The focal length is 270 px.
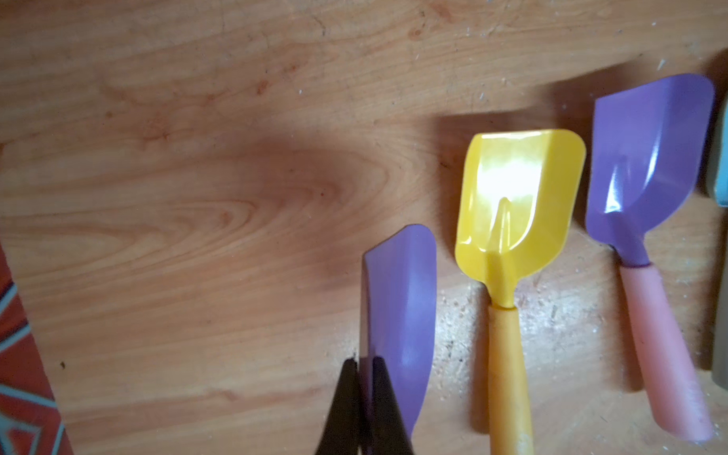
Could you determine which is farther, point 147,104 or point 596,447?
point 596,447

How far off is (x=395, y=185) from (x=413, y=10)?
0.320 ft

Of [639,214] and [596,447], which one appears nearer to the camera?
[639,214]

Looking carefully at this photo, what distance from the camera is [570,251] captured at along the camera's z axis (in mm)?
179

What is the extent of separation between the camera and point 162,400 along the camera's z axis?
18.6 centimetres

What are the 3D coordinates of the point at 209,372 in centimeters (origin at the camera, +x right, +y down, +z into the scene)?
(-10.6, 9.3, 18.4)

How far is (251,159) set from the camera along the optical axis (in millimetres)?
165

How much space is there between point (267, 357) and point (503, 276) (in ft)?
0.538

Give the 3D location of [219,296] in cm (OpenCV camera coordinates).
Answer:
(-9.6, 4.3, 17.7)

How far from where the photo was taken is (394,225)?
173 mm

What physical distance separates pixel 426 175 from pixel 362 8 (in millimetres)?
100

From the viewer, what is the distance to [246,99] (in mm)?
160

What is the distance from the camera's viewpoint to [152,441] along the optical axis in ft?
0.625

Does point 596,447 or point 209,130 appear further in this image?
point 596,447

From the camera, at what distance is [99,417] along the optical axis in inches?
7.35

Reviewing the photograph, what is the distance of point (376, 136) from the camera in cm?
16.5

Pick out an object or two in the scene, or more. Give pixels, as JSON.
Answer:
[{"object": "purple shovel", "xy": [402, 304]}]

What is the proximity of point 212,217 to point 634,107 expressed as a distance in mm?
258
